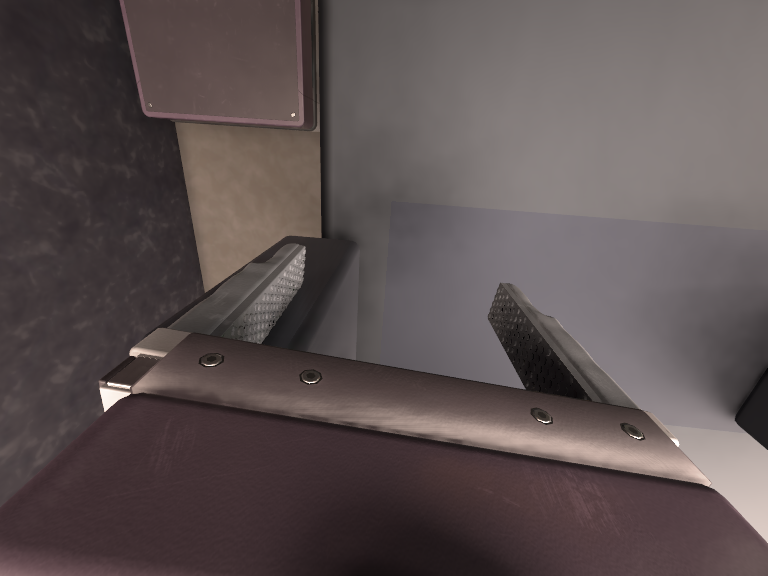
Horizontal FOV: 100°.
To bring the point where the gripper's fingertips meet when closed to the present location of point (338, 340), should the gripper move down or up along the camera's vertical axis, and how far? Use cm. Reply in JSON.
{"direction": "down", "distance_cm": 3.8}

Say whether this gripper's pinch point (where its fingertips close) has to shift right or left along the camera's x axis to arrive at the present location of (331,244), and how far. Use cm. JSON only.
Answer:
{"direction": "left", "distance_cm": 5.3}

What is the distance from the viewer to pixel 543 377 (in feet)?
0.406

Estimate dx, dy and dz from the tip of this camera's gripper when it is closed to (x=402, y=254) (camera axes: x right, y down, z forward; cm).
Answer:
(0.8, -2.8, 10.5)

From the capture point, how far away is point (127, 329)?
0.880 meters

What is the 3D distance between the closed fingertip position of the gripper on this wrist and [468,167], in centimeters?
13.2

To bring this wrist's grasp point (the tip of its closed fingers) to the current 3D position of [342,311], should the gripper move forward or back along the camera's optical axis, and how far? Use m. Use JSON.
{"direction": "forward", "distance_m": 0.037}

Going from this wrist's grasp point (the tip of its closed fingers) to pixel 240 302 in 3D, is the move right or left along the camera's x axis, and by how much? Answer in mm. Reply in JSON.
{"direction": "left", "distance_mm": 58}

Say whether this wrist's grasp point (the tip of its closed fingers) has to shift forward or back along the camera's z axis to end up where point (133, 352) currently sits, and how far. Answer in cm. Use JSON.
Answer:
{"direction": "back", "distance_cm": 10.7}

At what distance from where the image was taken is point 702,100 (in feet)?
0.749

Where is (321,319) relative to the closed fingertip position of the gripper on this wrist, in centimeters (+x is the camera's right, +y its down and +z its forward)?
(-4.1, 1.9, -2.1)

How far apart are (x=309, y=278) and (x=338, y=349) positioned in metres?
0.055

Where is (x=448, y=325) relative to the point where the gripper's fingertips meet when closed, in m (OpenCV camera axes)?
(0.054, 0.040, 0.130)

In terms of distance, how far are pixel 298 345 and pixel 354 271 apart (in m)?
0.133

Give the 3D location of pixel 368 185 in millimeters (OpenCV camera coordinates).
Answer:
(-13, -86, 269)

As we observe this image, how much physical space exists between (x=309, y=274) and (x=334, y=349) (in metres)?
0.050

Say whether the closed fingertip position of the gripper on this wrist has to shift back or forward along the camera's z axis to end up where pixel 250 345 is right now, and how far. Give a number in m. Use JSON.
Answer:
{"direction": "back", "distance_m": 0.112}

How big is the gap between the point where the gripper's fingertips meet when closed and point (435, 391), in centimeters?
11.8

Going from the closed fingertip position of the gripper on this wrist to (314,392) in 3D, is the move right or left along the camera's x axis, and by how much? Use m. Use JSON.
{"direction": "left", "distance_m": 0.023}

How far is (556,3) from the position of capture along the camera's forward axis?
21.3 centimetres
